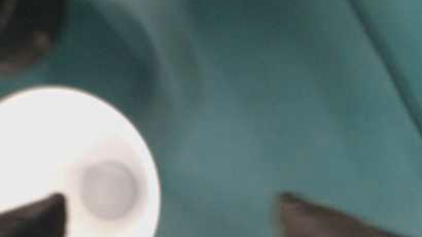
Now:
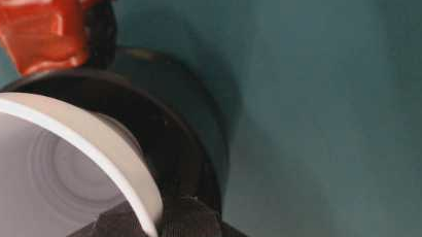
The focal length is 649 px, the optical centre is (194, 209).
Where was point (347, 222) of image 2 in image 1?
[164, 39]
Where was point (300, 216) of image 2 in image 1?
[129, 42]
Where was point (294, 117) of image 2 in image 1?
out of view
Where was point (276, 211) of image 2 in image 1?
[112, 41]
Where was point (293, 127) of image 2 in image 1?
out of view
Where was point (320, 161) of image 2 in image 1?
out of view
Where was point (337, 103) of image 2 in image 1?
out of view
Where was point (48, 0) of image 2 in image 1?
out of view
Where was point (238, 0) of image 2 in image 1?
out of view
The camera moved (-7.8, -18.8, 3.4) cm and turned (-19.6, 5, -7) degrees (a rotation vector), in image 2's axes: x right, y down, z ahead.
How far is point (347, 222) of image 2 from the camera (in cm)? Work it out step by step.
In image 1: (164, 39)
Lens distortion: small
With the camera's turn undone = (164, 39) rotated by (19.6, -5, 7) degrees = (136, -242)
Parallax in y = -242 − 222 = -464 px
Pixels from centre = -242 − 209 = -451 px
Depth = (focal length × move down − pixels from centre × move ahead) / parallax = (649 × (-18.8) − (-451) × 3.4) / (-464) = (-12201.2 − (-1533.4)) / (-464) = -10667.8 / (-464) = 23.0 cm
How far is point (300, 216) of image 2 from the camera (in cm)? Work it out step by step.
In image 1: (129, 42)
Lens distortion: small
With the camera's turn undone = (129, 42) rotated by (19.6, -5, 7) degrees = (95, -245)
Parallax in y = -245 − 216 = -461 px
Pixels from centre = -245 − 209 = -454 px
Depth = (focal length × move down − pixels from centre × move ahead) / parallax = (649 × (-18.8) − (-454) × 3.4) / (-461) = (-12201.2 − (-1543.6)) / (-461) = -10657.6 / (-461) = 23.1 cm
